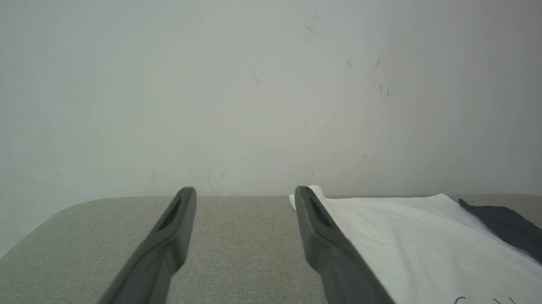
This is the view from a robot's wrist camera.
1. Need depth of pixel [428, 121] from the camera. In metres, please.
0.630 m
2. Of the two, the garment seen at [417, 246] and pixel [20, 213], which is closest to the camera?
the garment seen at [417, 246]
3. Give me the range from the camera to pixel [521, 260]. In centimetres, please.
33.2 cm
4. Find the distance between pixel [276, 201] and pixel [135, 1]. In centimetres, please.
48.6 cm
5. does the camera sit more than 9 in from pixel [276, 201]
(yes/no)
yes
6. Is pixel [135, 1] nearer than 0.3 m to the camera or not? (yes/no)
no
